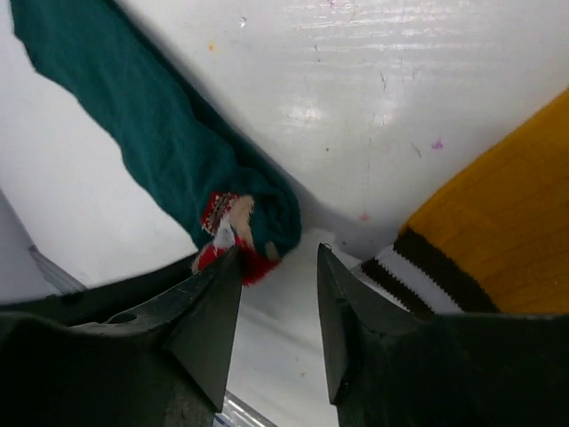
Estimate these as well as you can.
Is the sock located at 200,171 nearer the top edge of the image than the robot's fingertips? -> yes
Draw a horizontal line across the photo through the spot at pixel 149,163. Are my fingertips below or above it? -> below
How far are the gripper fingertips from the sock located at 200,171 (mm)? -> 55 mm
